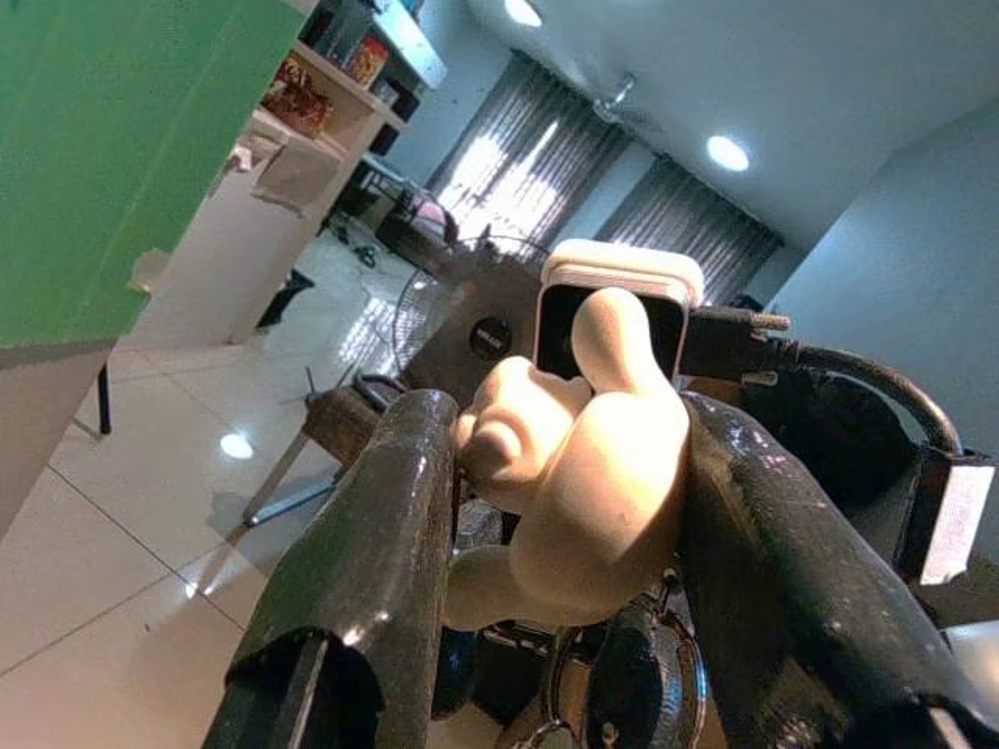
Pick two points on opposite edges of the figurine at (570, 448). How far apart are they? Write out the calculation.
Real size ≈ 4.8 cm
Endpoints: (561, 624), (579, 306)
Size in pixels = √((579 − 561)² + (624 − 306)²) = 319 px
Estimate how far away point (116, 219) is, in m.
0.484
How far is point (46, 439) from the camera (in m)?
0.609
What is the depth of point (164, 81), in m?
0.438
